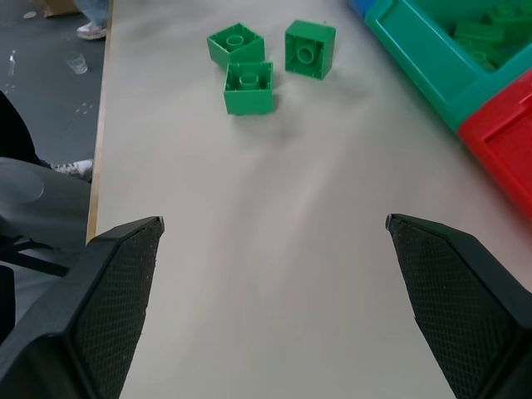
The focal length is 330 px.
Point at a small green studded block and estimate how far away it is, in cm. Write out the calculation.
Position in the image: (309, 41)
Edge pixels: (285, 45), (333, 54)
Size in the image = √((333 − 285)² + (54 − 45)²) = 49 px
Actual size ≈ 3.7 cm
Distance from the camera = focal length × actual size ÷ size in the image = 330 × 3.7 ÷ 49 = 24.9 cm
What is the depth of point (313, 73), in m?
0.260
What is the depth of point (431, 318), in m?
0.079
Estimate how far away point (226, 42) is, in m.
0.267
